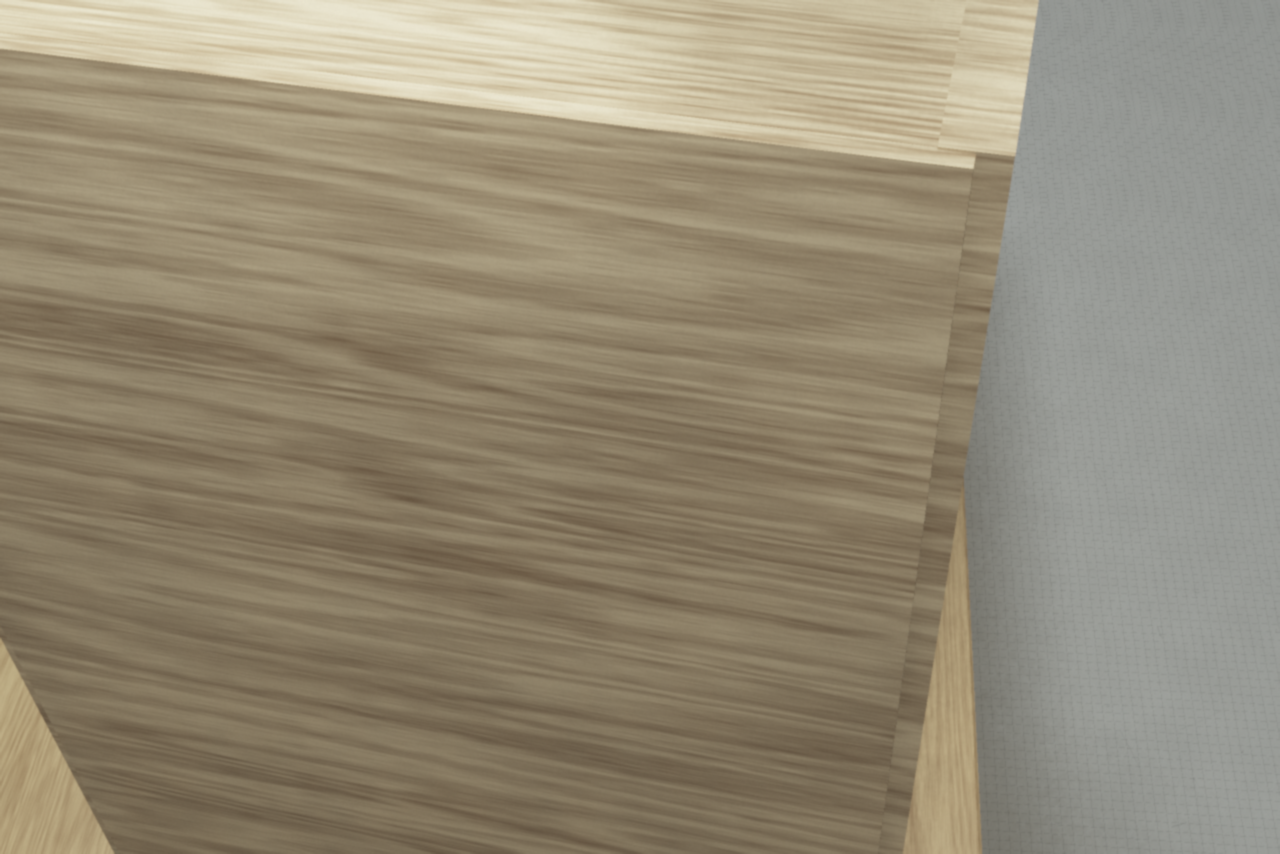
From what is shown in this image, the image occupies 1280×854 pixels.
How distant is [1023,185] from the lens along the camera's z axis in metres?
2.41

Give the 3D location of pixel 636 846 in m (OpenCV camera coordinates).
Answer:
(-0.001, 0.106, 0.439)

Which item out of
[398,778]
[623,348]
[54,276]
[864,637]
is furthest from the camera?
[398,778]

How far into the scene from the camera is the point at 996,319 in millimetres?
2236

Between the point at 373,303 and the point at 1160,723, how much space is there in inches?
65.34

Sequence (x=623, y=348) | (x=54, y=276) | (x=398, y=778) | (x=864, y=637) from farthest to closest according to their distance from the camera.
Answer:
(x=398, y=778) → (x=864, y=637) → (x=54, y=276) → (x=623, y=348)

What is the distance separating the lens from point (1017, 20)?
0.28m

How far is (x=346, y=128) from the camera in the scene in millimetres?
282

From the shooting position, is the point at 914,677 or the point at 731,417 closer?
the point at 731,417

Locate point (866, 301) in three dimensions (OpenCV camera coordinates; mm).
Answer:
(37, -20, 283)

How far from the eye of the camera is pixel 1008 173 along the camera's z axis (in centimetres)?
26.2

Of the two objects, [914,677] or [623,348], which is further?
[914,677]

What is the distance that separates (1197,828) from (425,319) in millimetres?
1606

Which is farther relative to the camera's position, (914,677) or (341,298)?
(914,677)

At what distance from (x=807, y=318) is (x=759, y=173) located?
0.03 meters

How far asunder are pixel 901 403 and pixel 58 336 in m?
0.17

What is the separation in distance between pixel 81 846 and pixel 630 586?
659mm

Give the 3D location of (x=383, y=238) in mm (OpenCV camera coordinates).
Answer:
(-44, -32, 299)

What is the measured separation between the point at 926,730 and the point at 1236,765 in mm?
975

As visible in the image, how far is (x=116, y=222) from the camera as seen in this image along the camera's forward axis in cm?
31.2

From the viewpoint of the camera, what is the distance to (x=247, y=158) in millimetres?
292

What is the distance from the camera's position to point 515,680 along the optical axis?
394mm

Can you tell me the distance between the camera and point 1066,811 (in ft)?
5.77
